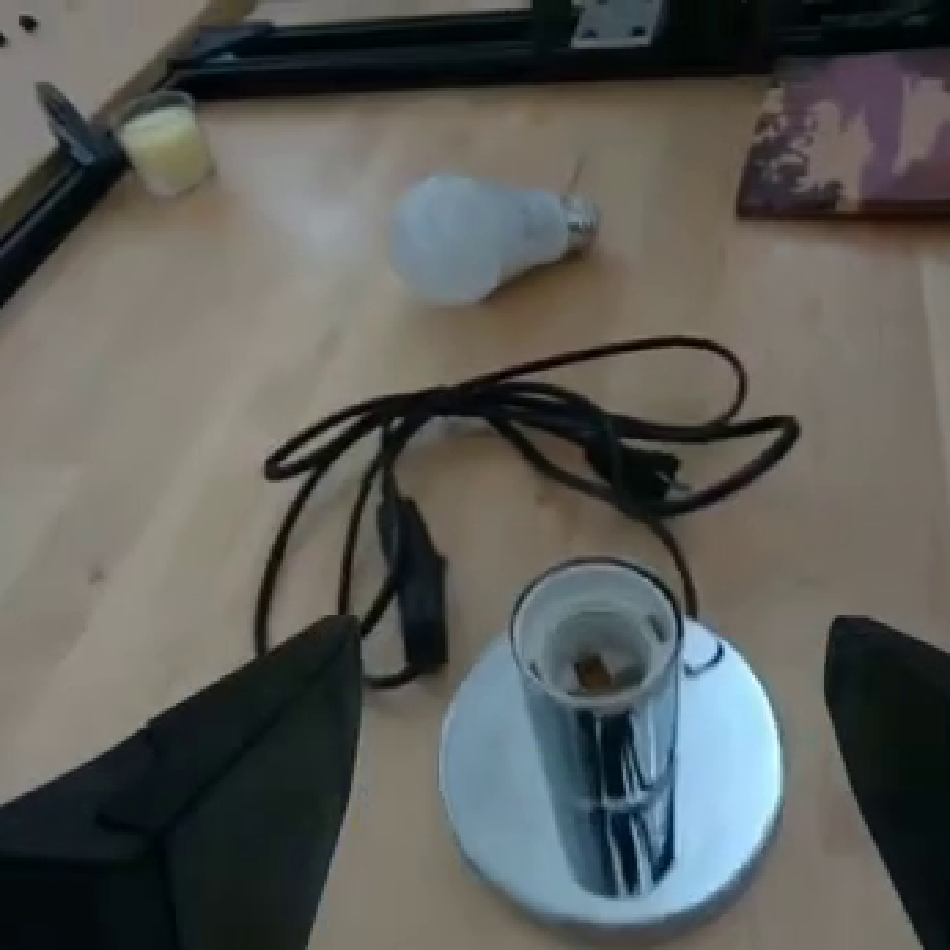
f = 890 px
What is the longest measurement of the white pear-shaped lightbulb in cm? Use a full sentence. In real life, the white pear-shaped lightbulb is about 9.8 centimetres long.
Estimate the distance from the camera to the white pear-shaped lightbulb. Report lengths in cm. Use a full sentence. The image puts the white pear-shaped lightbulb at a depth of 38.7 centimetres.
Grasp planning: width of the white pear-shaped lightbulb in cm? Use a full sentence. From the image, the width of the white pear-shaped lightbulb is estimated at 4.6 centimetres.
